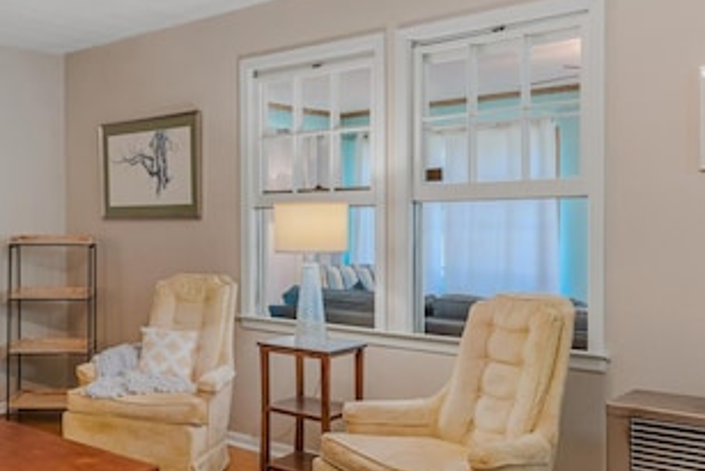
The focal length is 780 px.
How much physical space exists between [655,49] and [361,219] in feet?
4.91

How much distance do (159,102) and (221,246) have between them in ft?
3.38

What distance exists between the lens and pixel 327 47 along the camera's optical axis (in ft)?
13.1

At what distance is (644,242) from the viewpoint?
10.6 feet

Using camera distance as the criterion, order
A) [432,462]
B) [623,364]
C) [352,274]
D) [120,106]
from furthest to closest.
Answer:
[120,106], [352,274], [623,364], [432,462]

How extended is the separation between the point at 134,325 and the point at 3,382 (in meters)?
0.99

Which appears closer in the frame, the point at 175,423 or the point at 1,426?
the point at 1,426

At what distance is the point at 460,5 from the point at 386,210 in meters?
0.97

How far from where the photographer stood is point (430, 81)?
12.6ft

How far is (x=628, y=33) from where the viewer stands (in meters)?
3.24

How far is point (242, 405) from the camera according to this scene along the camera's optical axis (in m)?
4.32

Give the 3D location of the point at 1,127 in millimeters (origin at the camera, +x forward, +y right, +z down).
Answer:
(4816, -2317, -719)

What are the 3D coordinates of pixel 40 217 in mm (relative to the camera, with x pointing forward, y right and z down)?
(5078, -2154, -128)

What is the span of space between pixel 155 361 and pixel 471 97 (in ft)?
6.61

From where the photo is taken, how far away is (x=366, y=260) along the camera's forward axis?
13.3ft

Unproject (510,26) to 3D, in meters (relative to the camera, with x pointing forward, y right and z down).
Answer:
(3.54, 0.65, -0.90)

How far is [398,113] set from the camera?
377 cm

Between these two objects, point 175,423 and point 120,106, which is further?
point 120,106

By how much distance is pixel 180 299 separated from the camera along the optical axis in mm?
4139

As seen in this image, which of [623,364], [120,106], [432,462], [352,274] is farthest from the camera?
[120,106]

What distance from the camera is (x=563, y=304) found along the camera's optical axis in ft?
9.87

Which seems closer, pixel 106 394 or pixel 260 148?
pixel 106 394

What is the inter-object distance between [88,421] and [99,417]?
0.24 ft
